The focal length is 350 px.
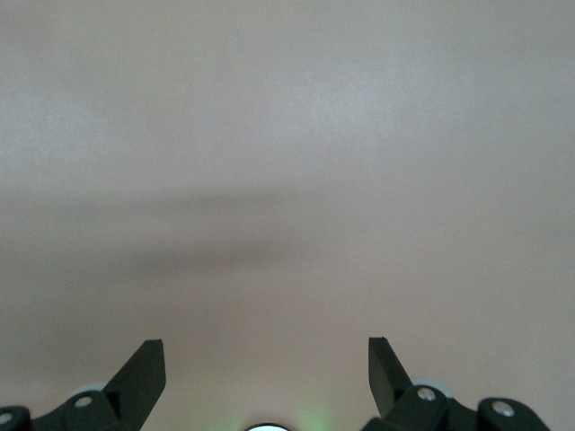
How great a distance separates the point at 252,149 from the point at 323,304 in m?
0.321

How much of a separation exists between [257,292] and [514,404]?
0.590 metres

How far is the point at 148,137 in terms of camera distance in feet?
1.987

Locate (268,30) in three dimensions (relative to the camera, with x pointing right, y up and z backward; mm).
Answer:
(-35, 305, -567)

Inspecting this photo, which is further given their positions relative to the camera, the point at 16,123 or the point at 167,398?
the point at 167,398

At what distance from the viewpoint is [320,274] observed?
65.5 centimetres

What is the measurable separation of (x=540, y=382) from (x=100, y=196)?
93.2cm

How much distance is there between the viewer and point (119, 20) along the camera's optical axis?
22.26 inches

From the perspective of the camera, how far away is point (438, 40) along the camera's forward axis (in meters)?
0.564

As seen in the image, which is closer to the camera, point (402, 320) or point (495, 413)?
point (495, 413)

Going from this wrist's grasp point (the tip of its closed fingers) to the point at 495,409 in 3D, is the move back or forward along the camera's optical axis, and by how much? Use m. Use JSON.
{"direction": "back", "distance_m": 0.069}

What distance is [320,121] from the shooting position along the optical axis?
597 millimetres

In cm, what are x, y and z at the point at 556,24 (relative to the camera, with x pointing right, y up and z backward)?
(43.0, 31.0, -55.7)

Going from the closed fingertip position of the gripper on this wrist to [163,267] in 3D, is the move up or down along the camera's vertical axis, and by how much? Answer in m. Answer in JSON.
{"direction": "down", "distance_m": 0.035}

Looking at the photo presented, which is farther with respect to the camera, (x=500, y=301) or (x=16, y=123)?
(x=500, y=301)

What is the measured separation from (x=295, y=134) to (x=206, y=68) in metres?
0.184

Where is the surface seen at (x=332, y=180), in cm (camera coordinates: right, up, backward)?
(7.6, 6.4, -61.9)

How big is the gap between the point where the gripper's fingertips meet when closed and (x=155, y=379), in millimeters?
50

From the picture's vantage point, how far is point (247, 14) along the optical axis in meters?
0.562

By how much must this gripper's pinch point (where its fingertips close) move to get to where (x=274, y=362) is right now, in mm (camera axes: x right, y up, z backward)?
(-20, -232, -530)

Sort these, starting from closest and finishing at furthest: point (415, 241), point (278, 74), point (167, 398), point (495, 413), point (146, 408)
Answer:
point (495, 413) → point (146, 408) → point (278, 74) → point (415, 241) → point (167, 398)

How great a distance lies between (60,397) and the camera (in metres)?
0.704

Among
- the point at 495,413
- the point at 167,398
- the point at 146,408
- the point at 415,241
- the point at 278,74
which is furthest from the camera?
the point at 167,398

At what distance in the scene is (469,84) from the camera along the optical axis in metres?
0.579

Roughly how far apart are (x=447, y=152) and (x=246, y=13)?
0.411 m

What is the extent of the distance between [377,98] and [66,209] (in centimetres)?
59.1

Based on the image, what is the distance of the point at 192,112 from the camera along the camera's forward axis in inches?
23.46
